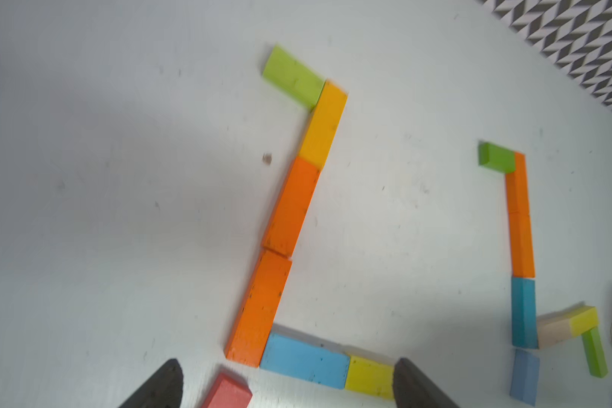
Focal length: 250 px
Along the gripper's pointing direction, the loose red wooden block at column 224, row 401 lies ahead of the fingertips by 2.2 in.
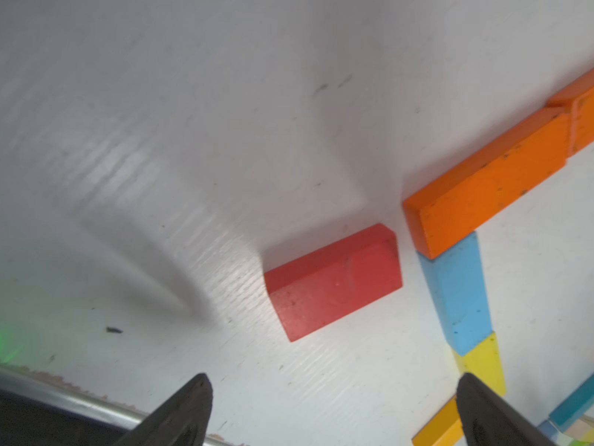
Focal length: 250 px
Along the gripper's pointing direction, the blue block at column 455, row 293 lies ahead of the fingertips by 2.0 in.
